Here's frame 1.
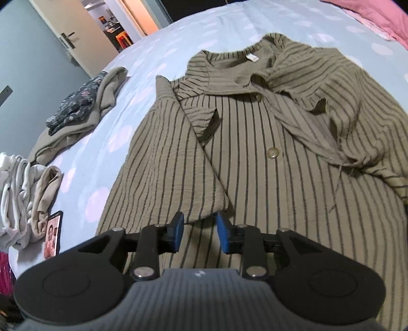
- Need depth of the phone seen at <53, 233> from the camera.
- 30.2 cm.
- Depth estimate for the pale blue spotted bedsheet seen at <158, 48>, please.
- 71.8 cm.
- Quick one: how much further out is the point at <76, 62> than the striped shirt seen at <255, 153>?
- 129.5 cm.
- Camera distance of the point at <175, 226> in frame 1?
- 10.5 cm.
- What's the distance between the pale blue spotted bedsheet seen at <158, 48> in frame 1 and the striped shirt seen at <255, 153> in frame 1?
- 78.0 cm.
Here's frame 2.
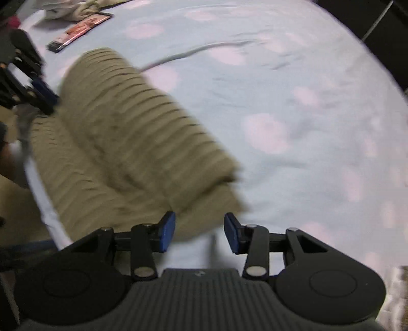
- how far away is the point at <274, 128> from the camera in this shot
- 26.6 cm.
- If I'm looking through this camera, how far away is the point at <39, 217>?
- 17.5 cm.
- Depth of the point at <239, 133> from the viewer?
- 25.4 cm.
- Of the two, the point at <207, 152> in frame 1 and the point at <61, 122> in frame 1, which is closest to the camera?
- The point at <207, 152> in frame 1.
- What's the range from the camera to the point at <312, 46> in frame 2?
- 41.2 cm.
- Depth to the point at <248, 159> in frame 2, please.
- 24.1 cm.
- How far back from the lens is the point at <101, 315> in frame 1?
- 3.4 cm.
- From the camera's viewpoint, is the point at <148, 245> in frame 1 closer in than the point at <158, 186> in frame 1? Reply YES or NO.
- YES.
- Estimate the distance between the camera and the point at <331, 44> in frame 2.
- 47.0 cm.
